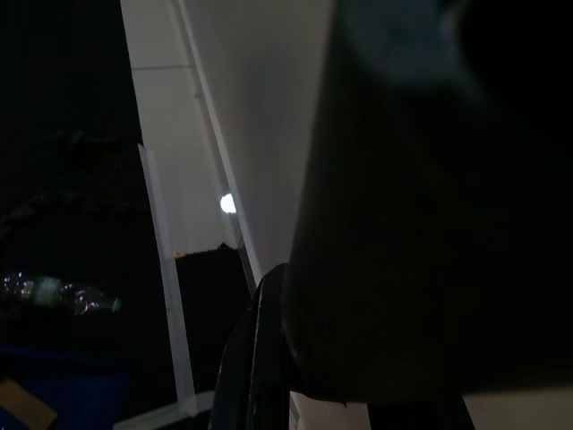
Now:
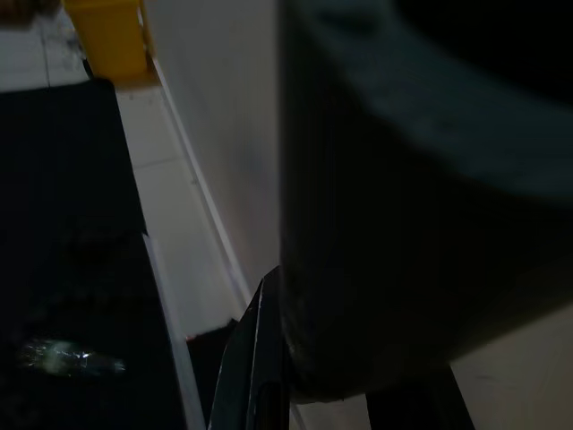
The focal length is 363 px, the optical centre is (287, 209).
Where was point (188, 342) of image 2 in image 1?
[176, 260]
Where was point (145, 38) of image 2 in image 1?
out of view
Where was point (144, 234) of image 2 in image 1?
[140, 144]
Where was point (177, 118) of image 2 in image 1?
[187, 21]
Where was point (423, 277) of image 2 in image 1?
on the gripper
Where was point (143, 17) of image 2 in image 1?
out of view
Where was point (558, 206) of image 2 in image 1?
on the gripper
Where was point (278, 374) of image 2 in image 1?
on the gripper
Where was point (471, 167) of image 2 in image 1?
on the gripper
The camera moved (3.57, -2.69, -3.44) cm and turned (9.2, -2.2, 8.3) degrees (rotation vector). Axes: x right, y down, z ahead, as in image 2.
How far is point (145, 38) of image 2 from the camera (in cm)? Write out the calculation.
Match in image 1: out of view, so can't triangulate
Estimated depth ≈ 110.3 cm
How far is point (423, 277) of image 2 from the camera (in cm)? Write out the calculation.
Match in image 1: it moves with the camera, so can't triangulate
Estimated depth ≈ 6.2 cm
